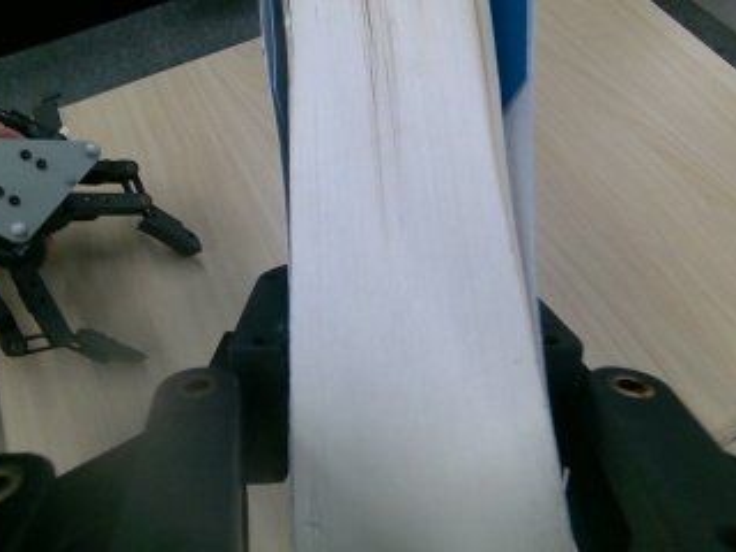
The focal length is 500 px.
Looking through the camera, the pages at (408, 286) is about 0.076 m away.
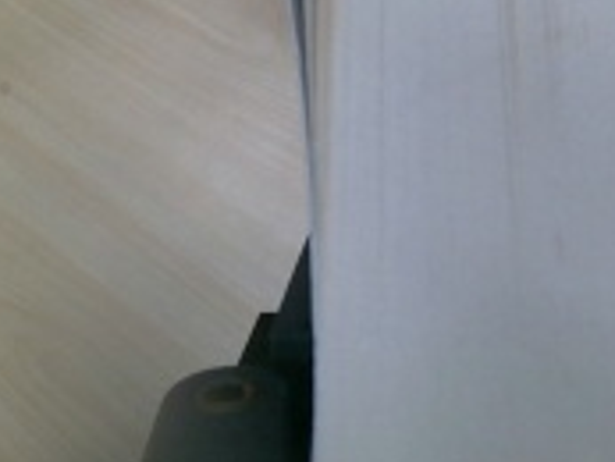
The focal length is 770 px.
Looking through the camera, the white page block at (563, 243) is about 0.071 m away.
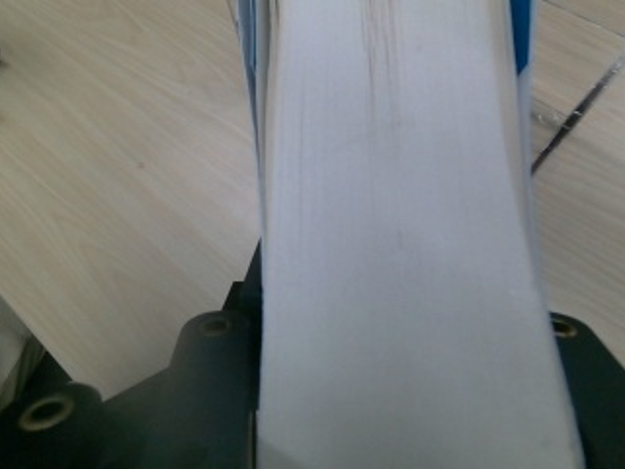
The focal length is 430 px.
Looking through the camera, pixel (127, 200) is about 0.362 m away.
